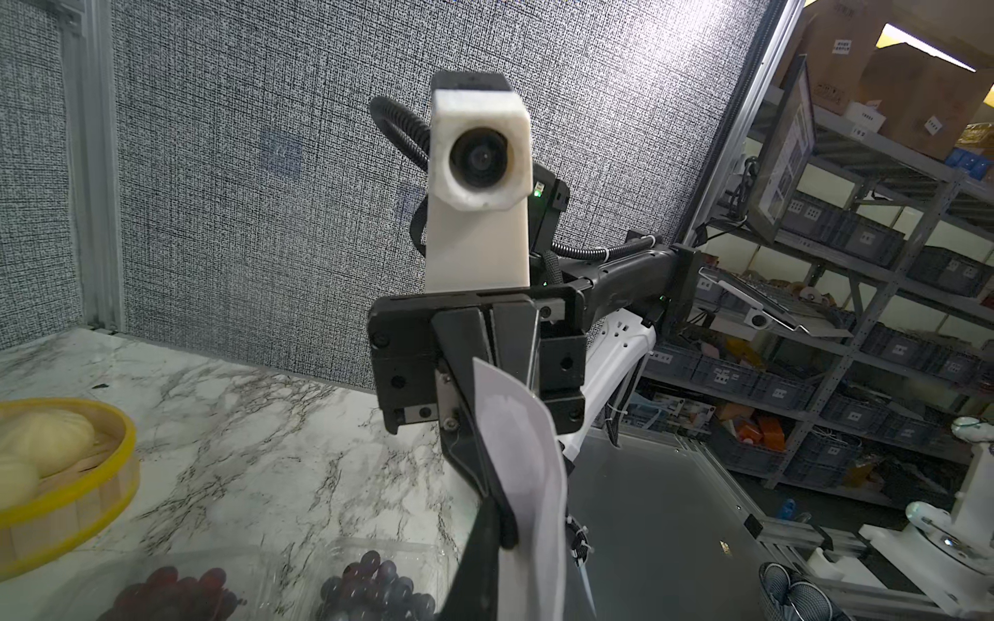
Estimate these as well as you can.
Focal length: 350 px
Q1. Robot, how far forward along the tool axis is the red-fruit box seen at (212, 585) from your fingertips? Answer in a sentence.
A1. Counting only the direction the gripper points, the red-fruit box seen at (212, 585) is ahead of the jaw tips by 9.4 cm.

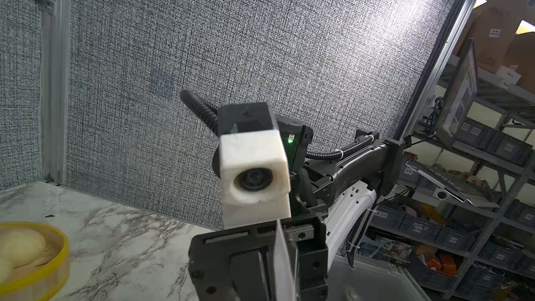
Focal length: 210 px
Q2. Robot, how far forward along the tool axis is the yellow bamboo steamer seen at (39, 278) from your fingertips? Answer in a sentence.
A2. Counting only the direction the gripper points, the yellow bamboo steamer seen at (39, 278) is ahead of the jaw tips by 15.7 cm.

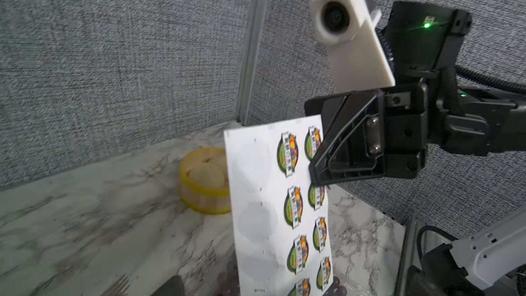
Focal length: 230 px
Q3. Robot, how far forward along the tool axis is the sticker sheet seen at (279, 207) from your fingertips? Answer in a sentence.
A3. Counting only the direction the gripper points, the sticker sheet seen at (279, 207) is ahead of the jaw tips by 2.8 cm.

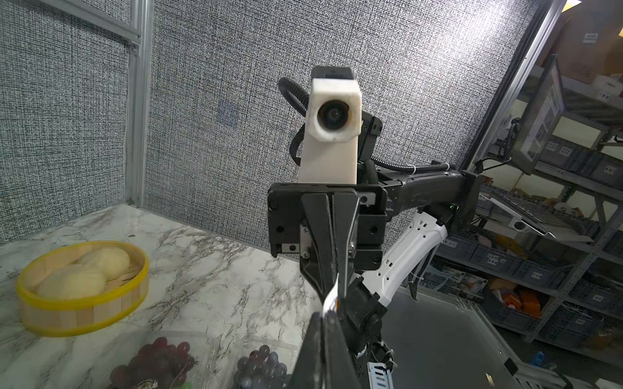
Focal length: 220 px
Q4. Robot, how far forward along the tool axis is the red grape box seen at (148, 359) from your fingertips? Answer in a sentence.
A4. Counting only the direction the gripper points, the red grape box seen at (148, 359) is ahead of the jaw tips by 10.6 cm.

